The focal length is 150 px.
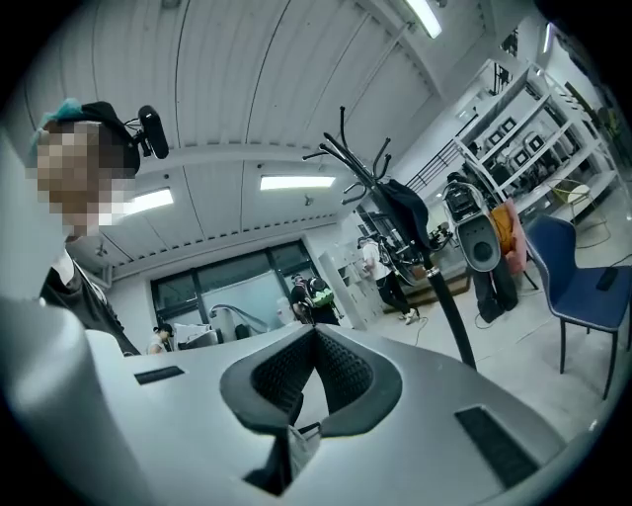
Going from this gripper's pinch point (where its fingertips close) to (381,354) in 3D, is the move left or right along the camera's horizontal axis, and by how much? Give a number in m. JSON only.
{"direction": "right", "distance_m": 0.040}

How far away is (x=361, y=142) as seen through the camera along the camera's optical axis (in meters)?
2.135

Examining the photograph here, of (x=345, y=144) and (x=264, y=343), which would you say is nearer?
(x=264, y=343)

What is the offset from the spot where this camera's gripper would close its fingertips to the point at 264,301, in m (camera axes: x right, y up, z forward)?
(-1.042, -0.981, 2.766)

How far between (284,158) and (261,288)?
246.4 centimetres

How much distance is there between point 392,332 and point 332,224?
121.33 inches

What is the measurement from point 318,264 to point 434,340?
2.664 metres

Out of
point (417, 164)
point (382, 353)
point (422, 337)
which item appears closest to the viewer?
point (382, 353)

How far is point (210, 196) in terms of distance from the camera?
68.05 inches

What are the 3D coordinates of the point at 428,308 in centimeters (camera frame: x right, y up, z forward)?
(188.6, -96.2, 205.5)

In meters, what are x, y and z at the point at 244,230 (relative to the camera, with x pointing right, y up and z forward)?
(-1.450, 0.423, 2.858)

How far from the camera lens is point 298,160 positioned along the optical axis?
70.64 inches

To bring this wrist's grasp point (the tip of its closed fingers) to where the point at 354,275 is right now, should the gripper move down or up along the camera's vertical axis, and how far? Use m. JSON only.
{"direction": "down", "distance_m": 0.451}

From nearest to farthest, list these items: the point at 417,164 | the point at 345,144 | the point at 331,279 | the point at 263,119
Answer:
1. the point at 345,144
2. the point at 263,119
3. the point at 331,279
4. the point at 417,164

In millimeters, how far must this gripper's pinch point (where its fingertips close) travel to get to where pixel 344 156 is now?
661

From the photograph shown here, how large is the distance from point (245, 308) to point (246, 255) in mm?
1177

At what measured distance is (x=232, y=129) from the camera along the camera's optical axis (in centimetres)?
115.6

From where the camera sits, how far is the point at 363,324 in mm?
2693

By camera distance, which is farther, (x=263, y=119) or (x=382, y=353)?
(x=263, y=119)

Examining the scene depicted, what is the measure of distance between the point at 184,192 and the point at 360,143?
108.11 inches

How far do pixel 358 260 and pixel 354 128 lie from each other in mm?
2624

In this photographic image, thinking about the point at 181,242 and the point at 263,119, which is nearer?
the point at 263,119

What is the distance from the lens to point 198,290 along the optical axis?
242.7 centimetres

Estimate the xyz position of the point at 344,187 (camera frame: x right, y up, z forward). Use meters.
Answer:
(0.635, 1.421, 3.113)

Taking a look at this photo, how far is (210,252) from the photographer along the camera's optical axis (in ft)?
8.286

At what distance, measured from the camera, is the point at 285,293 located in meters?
3.097

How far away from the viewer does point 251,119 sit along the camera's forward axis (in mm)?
1151
